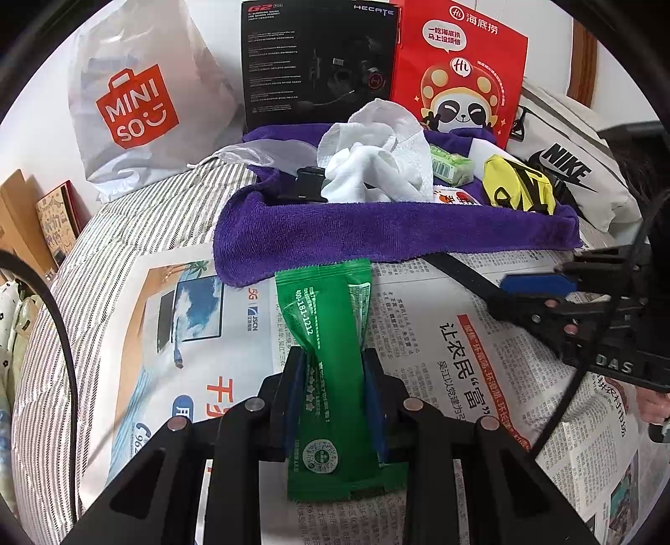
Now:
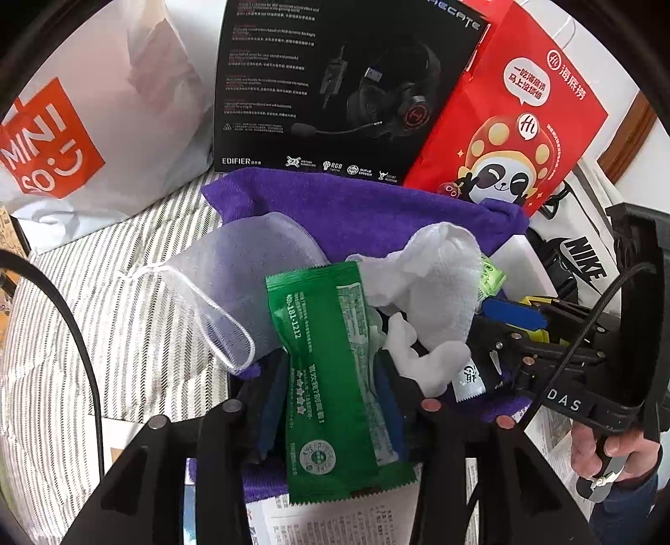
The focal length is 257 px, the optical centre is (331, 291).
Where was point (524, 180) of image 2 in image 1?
[481, 110]
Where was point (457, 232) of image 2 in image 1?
[393, 106]
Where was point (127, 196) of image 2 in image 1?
[193, 147]
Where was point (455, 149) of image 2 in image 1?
[412, 97]
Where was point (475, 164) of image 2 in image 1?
[432, 104]
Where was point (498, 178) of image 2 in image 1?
[456, 111]
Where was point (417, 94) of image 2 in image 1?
[371, 67]
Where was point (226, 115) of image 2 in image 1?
[253, 103]
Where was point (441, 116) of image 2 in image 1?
[393, 77]
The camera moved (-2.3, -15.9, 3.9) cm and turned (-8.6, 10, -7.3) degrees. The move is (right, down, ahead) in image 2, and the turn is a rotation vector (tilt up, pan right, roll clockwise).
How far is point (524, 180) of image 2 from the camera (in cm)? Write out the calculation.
In image 1: (481, 110)
Lens distortion: too large to triangulate
Depth ≈ 24.0 cm
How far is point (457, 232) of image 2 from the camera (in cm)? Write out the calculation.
In image 1: (393, 106)
Lens distortion: too large to triangulate
Depth ≈ 13.3 cm
